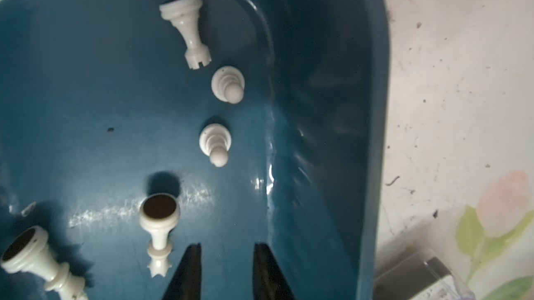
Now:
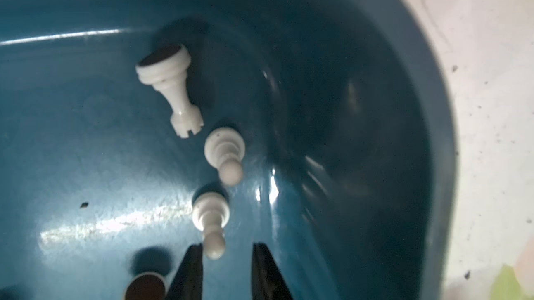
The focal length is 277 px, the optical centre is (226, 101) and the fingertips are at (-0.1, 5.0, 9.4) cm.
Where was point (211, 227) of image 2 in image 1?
[216, 144]
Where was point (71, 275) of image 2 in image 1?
[97, 194]
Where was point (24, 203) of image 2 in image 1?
[60, 126]
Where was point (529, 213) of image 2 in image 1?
[487, 159]
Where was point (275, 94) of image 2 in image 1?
[269, 40]
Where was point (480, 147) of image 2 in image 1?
[442, 95]
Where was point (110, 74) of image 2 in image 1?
[136, 15]
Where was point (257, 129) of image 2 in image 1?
[254, 69]
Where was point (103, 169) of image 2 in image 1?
[127, 99]
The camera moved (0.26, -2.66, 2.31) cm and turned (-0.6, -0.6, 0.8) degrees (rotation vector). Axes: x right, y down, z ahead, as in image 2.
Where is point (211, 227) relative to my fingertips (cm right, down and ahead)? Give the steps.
In image 1: (216, 144)
Lens distortion: small
Corrected for the turn = (216, 144) rotated by (0.6, 0.6, -0.8) degrees = (219, 141)
Shift in y = 141 - 227 = -86 px
Pixels from centre = 141 - 101 = 40 px
Depth = (focal length · move down - pixels from centre · move ahead) / shift = (277 · (-2.66) - 40 · 2.31) / (-86) = (-736.82 - 92.4) / (-86) = -829.22 / (-86) = 9.6 cm
Right of the camera ≈ -0.5 cm
Down from the camera ≈ 4.1 cm
From the fingertips = (right, down, depth) - fingertips = (-0.5, 4.1, 9.6) - (-0.1, 5.0, 9.4) = (-0.4, -0.9, 0.2) cm
Would closing now pinch that exact spot? maybe
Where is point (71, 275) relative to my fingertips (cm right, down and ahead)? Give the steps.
In image 1: (97, 194)
Lens distortion: small
Corrected for the turn = (97, 194) rotated by (0.6, 0.6, -0.8) degrees = (102, 192)
Shift in y = 192 - 275 = -83 px
Pixels from centre = 192 - 101 = 91 px
Depth = (focal length · move down - pixels from centre · move ahead) / shift = (277 · (-2.66) - 91 · 2.31) / (-83) = (-736.82 - 210.21) / (-83) = -947.03 / (-83) = 11.4 cm
Right of the camera ≈ -6.4 cm
Down from the camera ≈ 6.7 cm
From the fingertips = (right, down, depth) - fingertips = (-6.4, 6.7, 11.4) - (-0.1, 5.0, 9.4) = (-6.3, 1.7, 2.0) cm
Would closing now pinch that exact spot? no
